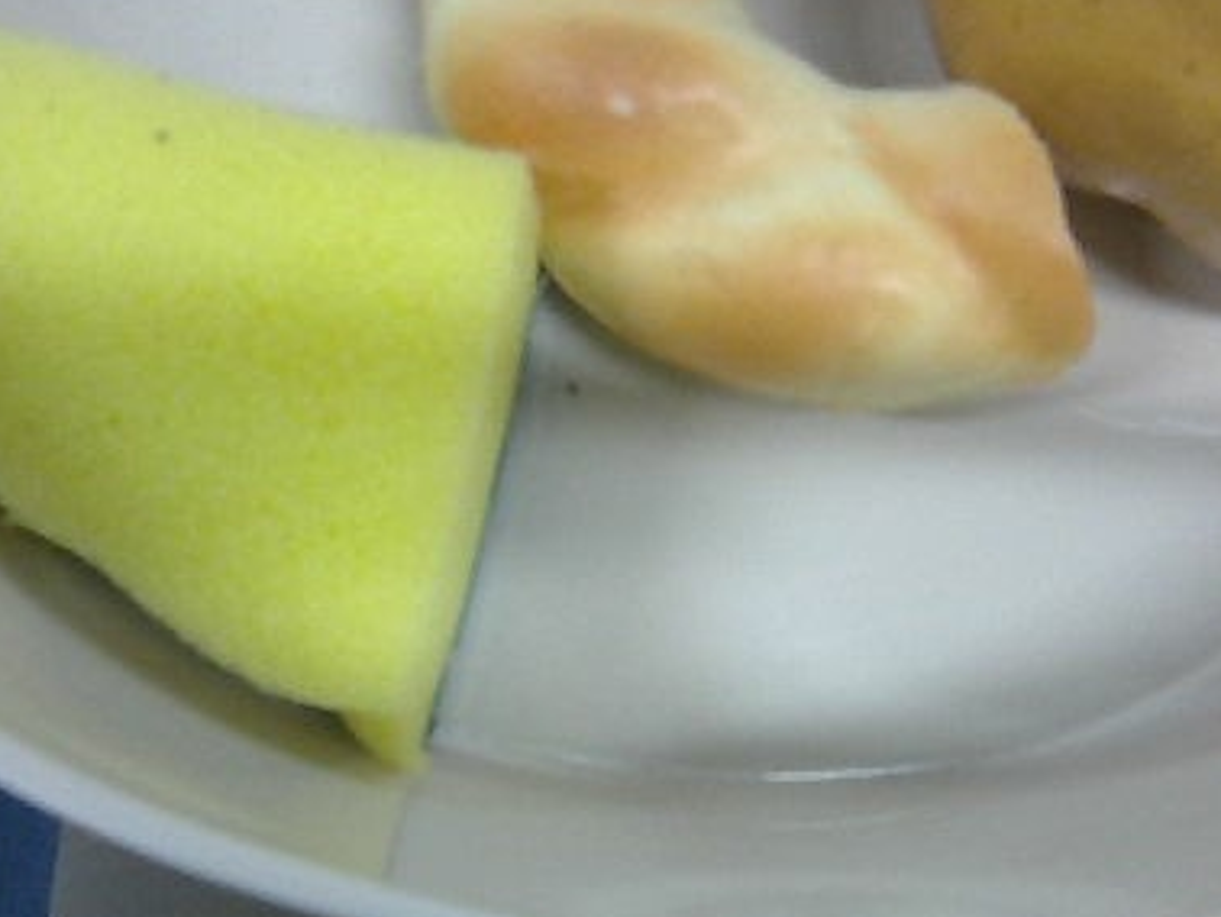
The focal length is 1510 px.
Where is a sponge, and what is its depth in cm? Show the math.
Pixel: (208, 324)
Endpoints: (124, 588), (245, 102)
Size in the image = sqrt((245 - 124)^2 + (588 - 102)^2) = 501 px
Real size: about 4.8 cm
Distance = focal length * real size / size in the image = 1510 * 4.8 / 501 = 14.5 cm
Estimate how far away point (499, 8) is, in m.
0.155
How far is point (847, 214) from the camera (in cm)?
15.4
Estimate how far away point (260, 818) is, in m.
0.131
